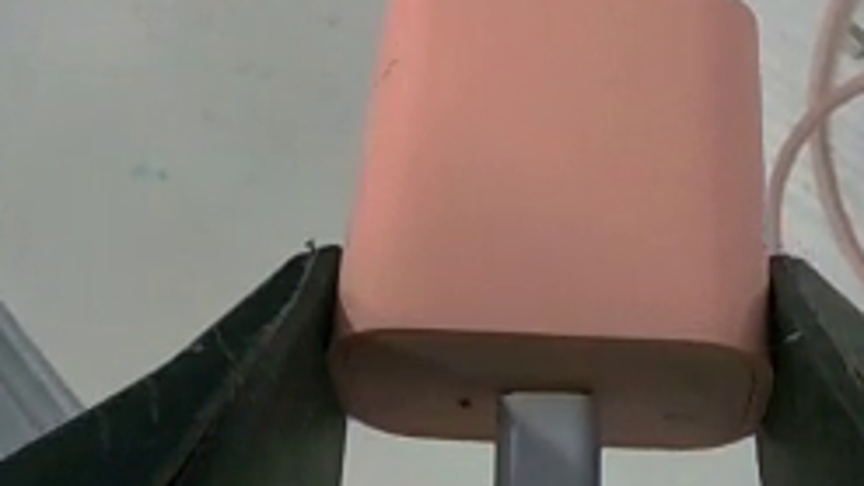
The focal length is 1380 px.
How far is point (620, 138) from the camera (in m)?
0.136
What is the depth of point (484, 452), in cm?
36.2
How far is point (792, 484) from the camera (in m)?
0.119
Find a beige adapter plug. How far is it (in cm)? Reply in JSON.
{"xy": [557, 215], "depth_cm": 13.0}
